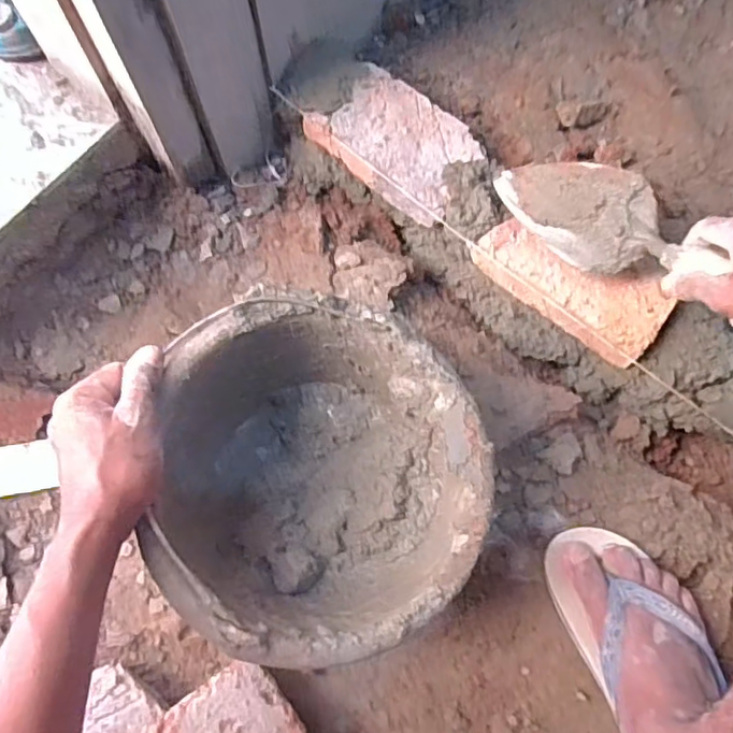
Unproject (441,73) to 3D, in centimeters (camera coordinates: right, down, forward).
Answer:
(8.6, -33.7, 73.7)

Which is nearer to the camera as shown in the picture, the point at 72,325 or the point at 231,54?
the point at 231,54

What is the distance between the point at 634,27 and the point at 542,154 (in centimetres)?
24.2

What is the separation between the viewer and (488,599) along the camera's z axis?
0.58m

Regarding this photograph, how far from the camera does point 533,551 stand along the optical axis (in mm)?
592

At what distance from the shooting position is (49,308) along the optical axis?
0.67m

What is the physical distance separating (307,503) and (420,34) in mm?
578

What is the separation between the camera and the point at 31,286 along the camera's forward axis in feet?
2.14

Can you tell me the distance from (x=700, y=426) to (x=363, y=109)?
473 mm

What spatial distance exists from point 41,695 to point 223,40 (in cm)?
52.0

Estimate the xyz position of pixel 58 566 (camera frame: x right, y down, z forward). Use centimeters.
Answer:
(-17.4, 11.3, 36.1)

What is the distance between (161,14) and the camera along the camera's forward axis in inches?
20.16

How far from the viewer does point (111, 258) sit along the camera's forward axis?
0.69 m

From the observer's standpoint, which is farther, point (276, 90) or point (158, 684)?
point (276, 90)

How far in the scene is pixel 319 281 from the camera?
66.2 cm

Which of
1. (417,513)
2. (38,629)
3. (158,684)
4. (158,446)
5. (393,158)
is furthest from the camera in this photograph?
(393,158)

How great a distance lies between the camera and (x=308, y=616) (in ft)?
1.50

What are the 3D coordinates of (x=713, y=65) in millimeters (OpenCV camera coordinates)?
(434, -378, 802)

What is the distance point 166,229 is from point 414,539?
0.43 metres

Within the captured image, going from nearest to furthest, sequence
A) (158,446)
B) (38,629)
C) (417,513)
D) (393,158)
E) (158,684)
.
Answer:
1. (38,629)
2. (158,446)
3. (417,513)
4. (158,684)
5. (393,158)

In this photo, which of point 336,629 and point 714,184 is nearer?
point 336,629

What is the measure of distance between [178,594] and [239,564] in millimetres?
117

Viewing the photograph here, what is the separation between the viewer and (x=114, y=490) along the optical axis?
38.7 cm
